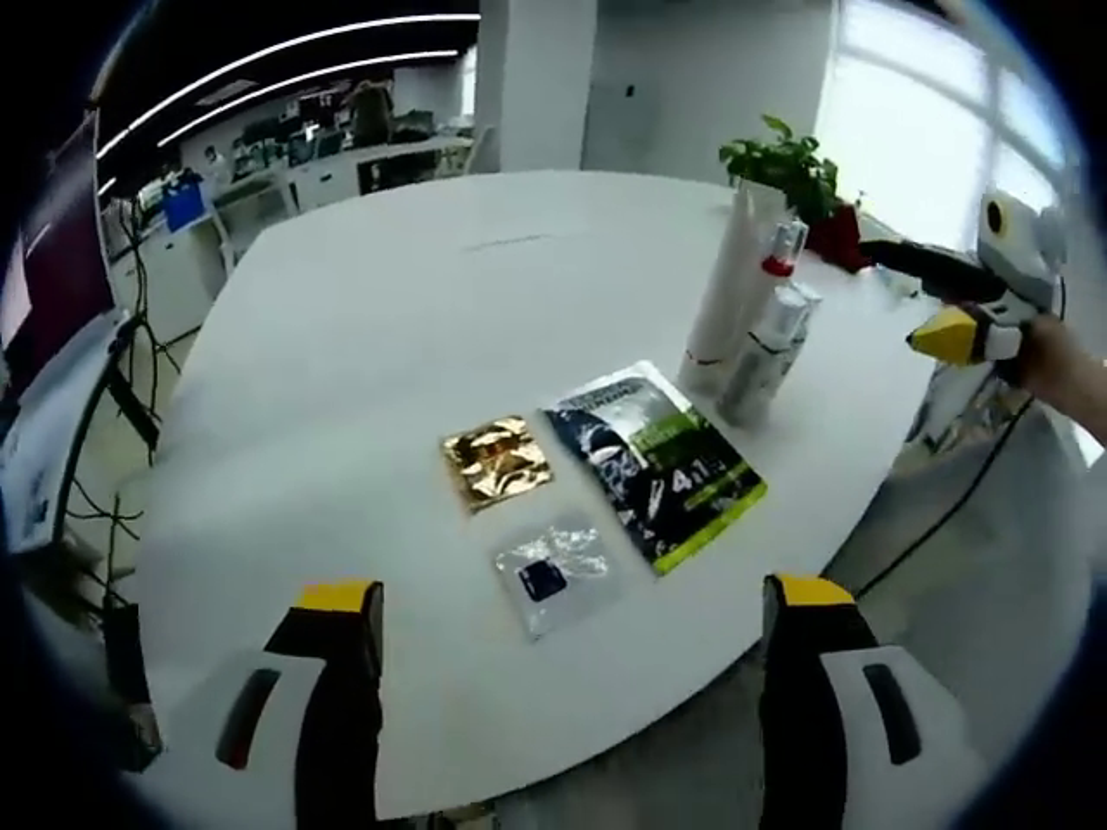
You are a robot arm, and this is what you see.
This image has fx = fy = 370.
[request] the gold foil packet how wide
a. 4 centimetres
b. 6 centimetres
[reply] b
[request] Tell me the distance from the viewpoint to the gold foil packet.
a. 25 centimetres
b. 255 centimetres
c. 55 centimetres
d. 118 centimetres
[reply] a
